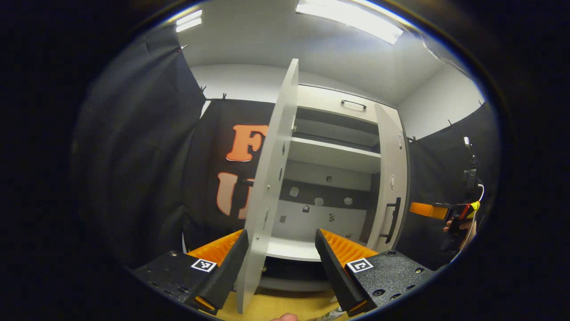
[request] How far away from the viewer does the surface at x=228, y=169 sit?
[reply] Depth: 34.8 inches.
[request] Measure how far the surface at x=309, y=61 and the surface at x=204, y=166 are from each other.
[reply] It comes to 70.2 inches.
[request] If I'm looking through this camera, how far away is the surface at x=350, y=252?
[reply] Roughly 3.3 inches.
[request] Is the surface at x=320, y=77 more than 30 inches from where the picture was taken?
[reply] yes
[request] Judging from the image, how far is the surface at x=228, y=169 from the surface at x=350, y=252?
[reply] They're about 35.6 inches apart.
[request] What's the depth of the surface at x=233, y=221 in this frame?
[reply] 32.3 inches from the camera.
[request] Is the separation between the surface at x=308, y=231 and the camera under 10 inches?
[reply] no
